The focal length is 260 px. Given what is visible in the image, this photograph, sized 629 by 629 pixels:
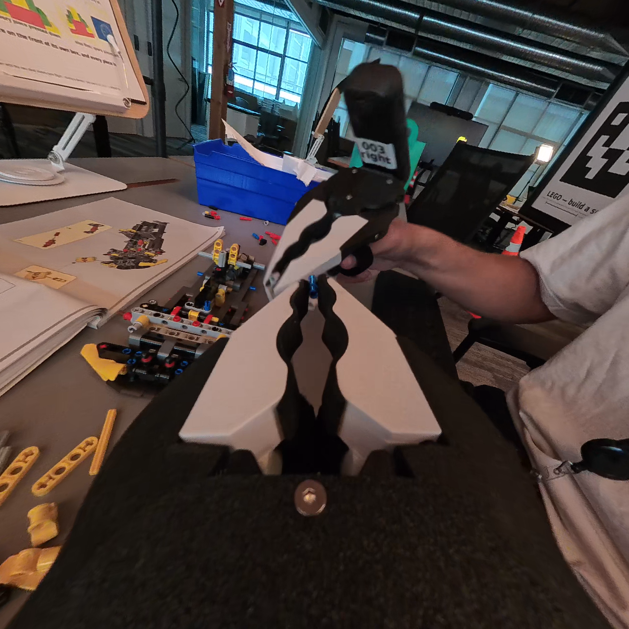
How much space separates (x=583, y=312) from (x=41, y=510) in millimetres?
539

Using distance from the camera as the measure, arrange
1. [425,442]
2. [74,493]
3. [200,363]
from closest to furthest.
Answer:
[425,442] → [200,363] → [74,493]

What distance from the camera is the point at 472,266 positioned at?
0.350m

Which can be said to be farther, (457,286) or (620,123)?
(620,123)

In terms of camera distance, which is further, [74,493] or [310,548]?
[74,493]

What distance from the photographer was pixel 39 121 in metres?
2.922

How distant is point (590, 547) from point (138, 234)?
0.565 meters

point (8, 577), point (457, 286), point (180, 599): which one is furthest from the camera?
point (457, 286)

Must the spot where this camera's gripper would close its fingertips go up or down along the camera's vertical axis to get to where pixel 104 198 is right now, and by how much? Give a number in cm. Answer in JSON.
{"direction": "up", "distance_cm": 17.8}

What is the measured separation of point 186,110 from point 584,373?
247.31 inches

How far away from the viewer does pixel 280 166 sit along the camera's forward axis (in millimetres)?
515

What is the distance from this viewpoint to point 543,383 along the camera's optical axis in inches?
11.99

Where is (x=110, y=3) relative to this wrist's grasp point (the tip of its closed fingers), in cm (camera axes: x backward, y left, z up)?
(-24.8, 30.9, 45.7)

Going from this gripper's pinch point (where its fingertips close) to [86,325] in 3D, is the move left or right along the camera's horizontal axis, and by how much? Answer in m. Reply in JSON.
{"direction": "left", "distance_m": 0.193}

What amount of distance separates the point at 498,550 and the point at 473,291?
0.380 meters

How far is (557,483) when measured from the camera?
0.773ft

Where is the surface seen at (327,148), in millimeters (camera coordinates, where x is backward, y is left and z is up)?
(-3396, -162, 2135)

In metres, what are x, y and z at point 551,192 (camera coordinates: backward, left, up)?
(-0.639, -0.573, 0.295)

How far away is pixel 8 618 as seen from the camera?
0.341ft

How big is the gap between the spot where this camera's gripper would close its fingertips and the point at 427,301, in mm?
302

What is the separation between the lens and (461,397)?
0.075m

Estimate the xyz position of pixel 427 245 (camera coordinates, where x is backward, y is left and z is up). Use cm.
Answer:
(-31.4, -13.4, 8.2)

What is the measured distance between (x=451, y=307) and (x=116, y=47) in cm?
221.6

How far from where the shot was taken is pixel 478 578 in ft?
0.134

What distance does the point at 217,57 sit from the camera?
3492 millimetres

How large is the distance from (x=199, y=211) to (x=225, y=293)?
0.286 metres

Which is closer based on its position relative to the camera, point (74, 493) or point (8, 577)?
point (8, 577)
